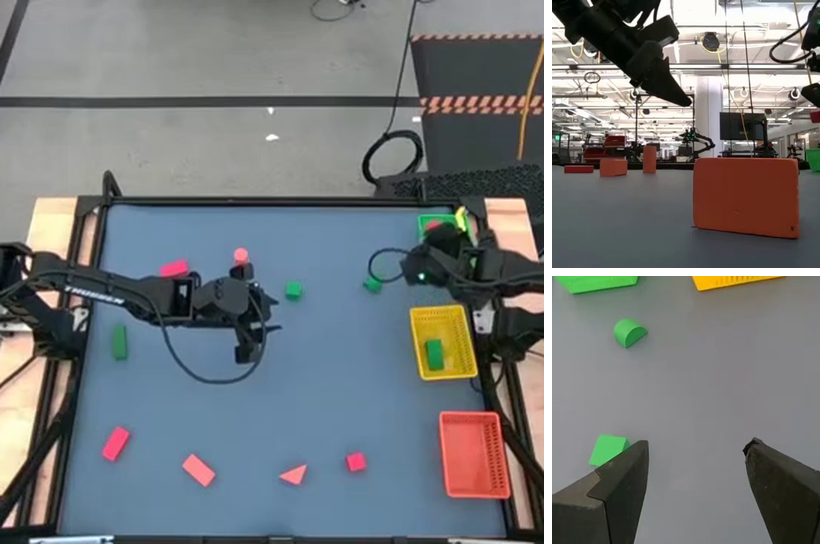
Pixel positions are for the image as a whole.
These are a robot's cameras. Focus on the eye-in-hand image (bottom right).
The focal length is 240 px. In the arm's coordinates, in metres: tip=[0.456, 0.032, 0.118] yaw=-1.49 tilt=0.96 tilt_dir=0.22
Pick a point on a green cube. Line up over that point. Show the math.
Green cube: pixel (608, 451)
Spot straight below the gripper: (714, 509)
Offset right in the image ≈ -0.089 m
Offset up in the image ≈ 0.048 m
Image right, in the arm's axes = (cos(yaw), sin(yaw)) = (cos(-1.49), sin(-1.49)) = (0.081, -0.997)
Image up, in the arm's axes = (-sin(yaw), cos(yaw)) = (0.997, 0.081)
Move = offset right × image right + offset up × image up = -0.089 × (0.081, -0.997) + 0.048 × (0.997, 0.081) = (0.041, 0.093) m
Target = tip + move = (0.456, 0.032) + (0.041, 0.093) = (0.497, 0.125) m
Length of the move = √(0.041² + 0.093²) = 0.102 m
Lined up to begin with (within 0.02 m)? 0.102 ≥ 0.02, so no
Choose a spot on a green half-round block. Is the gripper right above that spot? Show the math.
Green half-round block: pixel (629, 332)
Spot straight below the gripper: (714, 509)
Offset right in the image ≈ -0.087 m
Offset up in the image ≈ 0.215 m
Image right, in the arm's axes = (cos(yaw), sin(yaw)) = (cos(-1.49), sin(-1.49)) = (0.081, -0.997)
Image up, in the arm's axes = (-sin(yaw), cos(yaw)) = (0.997, 0.081)
Move = offset right × image right + offset up × image up = -0.087 × (0.081, -0.997) + 0.215 × (0.997, 0.081) = (0.207, 0.104) m
Target = tip + move = (0.456, 0.032) + (0.207, 0.104) = (0.663, 0.136) m
Length of the move = √(0.207² + 0.104²) = 0.232 m
Lined up (within 0.02 m)? 0.232 ≥ 0.02, so no
